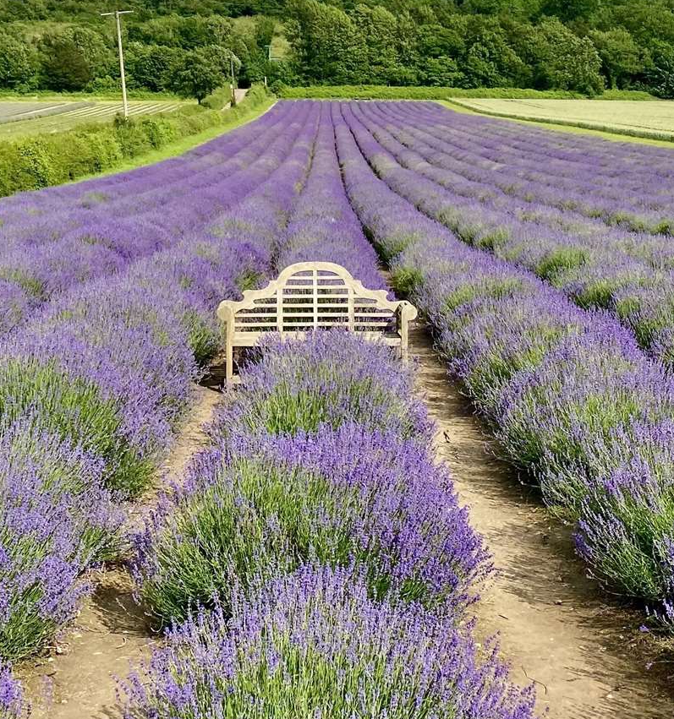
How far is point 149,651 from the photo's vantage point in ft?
8.67

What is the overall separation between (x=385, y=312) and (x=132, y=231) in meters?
4.72

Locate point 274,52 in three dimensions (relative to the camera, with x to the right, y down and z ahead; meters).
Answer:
(-5.78, -28.39, 69.08)

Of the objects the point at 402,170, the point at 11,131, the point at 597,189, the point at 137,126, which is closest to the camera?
the point at 597,189

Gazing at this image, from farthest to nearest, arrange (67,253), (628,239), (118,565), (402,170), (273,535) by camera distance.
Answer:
(402,170) > (628,239) > (67,253) > (118,565) > (273,535)

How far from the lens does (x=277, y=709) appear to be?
1.61 m

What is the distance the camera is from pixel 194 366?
525 centimetres

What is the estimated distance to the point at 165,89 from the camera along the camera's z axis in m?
62.5

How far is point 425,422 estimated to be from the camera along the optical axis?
4.01 meters

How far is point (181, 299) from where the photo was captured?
5854 millimetres

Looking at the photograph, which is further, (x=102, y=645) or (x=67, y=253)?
(x=67, y=253)

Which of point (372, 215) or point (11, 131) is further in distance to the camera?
point (11, 131)

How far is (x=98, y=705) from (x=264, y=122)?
38650 mm

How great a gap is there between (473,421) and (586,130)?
35.0 m

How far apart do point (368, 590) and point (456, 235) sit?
8972 mm

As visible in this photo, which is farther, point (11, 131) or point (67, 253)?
point (11, 131)

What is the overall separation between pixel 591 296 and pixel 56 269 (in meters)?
5.08

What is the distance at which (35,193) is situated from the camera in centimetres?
1439

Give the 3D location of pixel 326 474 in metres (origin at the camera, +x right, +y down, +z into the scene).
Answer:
(-0.04, 0.43, 2.89)

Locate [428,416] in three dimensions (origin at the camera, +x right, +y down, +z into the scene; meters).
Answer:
(0.51, 0.32, 4.28)

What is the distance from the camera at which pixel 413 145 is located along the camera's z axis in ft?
88.3

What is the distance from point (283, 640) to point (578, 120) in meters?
42.8

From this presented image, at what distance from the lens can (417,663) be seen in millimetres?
1840
